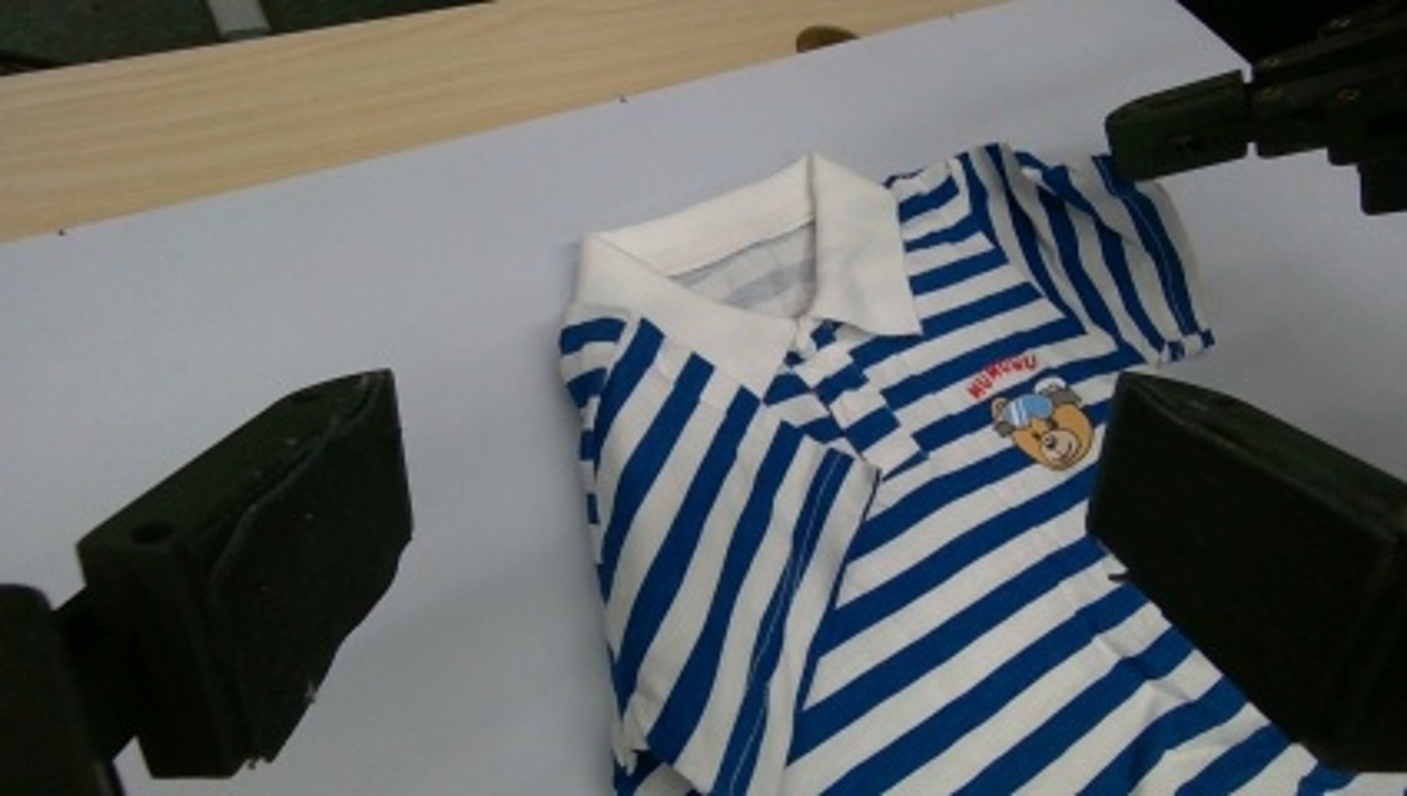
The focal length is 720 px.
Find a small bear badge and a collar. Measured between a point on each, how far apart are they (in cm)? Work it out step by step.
Small bear badge: at (1043, 429), depth ≈ 26.6 cm
Collar: at (754, 250), depth ≈ 27.2 cm
Offset in the image plane ≈ 12.6 cm
Depth offset = 27.2 - 26.6 = 0.6 cm
Straight-line distance = √(offset in the image plane² + depth offset²) = √(12.6² + 0.6²) = 12.6 cm
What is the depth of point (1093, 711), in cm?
22.1
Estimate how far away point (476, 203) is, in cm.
26.1
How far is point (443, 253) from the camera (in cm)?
24.8
